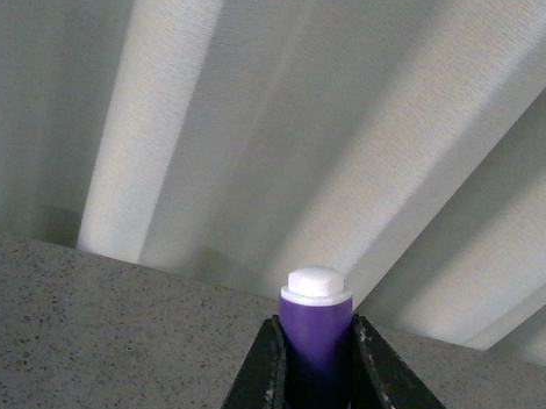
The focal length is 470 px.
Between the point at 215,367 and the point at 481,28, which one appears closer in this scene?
the point at 481,28

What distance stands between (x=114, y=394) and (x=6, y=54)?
205mm

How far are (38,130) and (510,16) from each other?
0.294 m

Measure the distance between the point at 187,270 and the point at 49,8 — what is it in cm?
20.4

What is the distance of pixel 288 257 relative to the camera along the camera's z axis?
38.8cm

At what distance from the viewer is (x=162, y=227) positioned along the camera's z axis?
32.5 cm

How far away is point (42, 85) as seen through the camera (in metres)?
0.296

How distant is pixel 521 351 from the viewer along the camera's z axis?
1.666 feet

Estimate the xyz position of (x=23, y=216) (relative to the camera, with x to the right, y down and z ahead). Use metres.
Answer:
(-0.189, 0.009, 0.348)

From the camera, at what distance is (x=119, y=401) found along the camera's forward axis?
0.258 m

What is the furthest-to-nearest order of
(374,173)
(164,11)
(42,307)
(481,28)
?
1. (374,173)
2. (42,307)
3. (481,28)
4. (164,11)

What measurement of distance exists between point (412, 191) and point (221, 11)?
0.165 meters

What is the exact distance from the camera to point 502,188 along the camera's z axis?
0.367m

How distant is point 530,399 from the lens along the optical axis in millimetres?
431

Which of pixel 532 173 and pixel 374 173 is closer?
pixel 374 173

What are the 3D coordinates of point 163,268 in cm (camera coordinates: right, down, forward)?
(-8.6, 5.0, 35.8)

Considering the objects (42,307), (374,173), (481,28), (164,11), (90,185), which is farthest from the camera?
(90,185)

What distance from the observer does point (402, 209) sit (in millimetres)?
319

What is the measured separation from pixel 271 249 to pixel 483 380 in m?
0.237

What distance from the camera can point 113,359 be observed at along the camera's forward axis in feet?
0.912

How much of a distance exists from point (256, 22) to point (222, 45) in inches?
0.82

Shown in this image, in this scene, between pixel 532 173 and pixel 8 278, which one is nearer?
pixel 8 278

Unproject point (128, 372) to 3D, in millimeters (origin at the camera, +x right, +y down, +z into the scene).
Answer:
(-89, 103, 276)
